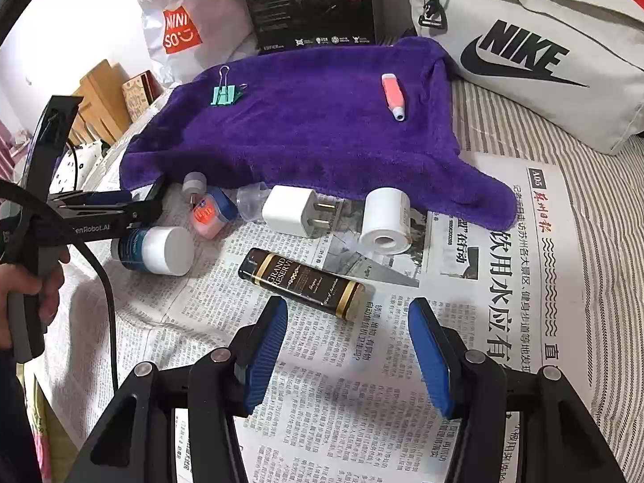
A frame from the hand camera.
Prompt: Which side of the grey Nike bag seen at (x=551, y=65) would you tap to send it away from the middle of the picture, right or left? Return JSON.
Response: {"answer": "left"}

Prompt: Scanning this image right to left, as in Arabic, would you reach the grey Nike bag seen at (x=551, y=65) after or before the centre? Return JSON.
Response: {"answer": "before"}

